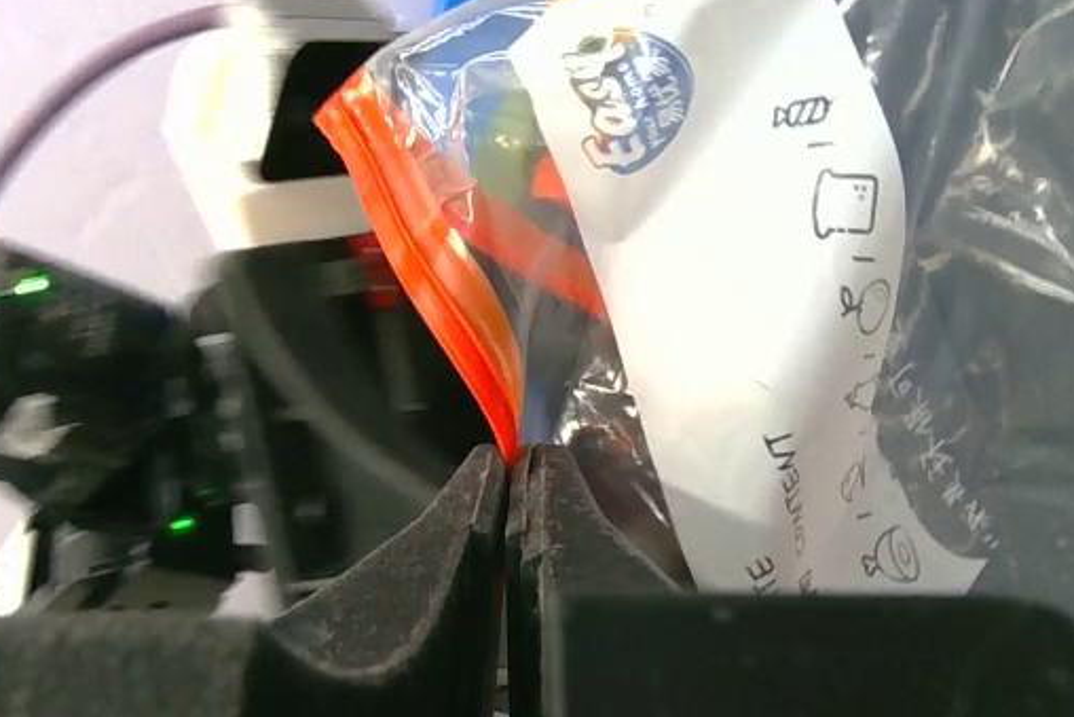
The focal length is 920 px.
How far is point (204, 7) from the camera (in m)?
0.620
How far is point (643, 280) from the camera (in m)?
0.153
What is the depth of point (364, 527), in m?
0.211
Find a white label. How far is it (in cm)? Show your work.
Pixel: (696, 81)
Opposite edges: (615, 331), (902, 230)
Size in the image = √((902 - 615)² + (331 - 230)²) = 304 px
True size ≈ 5.2 cm
Distance = focal length · true size / size in the image = 920 · 5.2 / 304 = 15.7 cm
